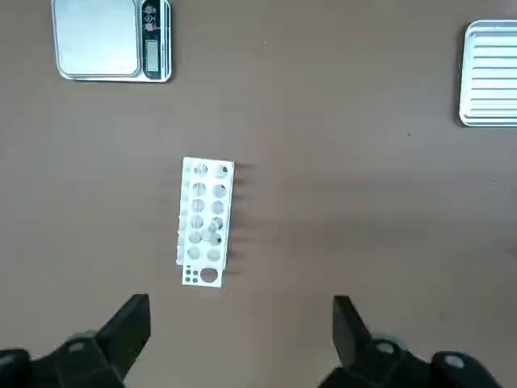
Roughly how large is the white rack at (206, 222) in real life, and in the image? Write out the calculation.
True size ≈ 22.2 cm
Edges: (201, 285), (209, 159)
Apparent size = sqrt((209 - 201)^2 + (285 - 159)^2) = 126 px
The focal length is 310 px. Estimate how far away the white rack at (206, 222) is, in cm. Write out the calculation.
Distance = focal length * true size / apparent size = 310 * 22.2 / 126 = 54.6 cm
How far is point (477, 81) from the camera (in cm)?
61.0
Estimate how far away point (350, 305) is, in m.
0.12
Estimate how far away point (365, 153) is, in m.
0.63
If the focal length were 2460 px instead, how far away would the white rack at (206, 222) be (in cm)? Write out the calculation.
Distance = focal length * true size / apparent size = 2460 * 22.2 / 126 = 433.4 cm
